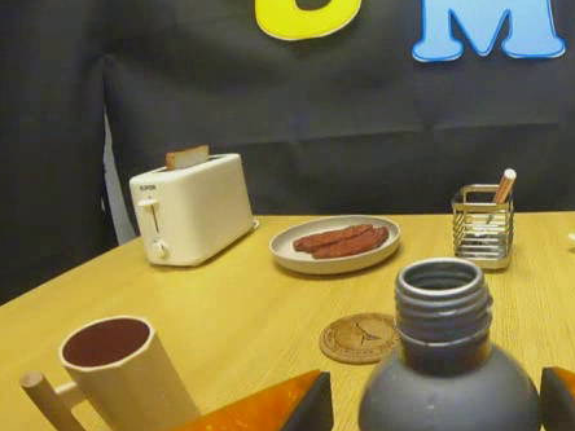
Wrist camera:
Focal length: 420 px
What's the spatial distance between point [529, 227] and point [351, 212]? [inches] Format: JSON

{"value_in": 16.1}

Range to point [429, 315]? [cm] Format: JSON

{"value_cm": 10.8}

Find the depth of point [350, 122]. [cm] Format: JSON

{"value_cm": 86.3}

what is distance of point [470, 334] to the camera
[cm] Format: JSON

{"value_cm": 10.6}

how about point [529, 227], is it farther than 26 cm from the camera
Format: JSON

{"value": true}

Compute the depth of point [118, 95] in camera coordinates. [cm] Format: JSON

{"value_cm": 115.3}

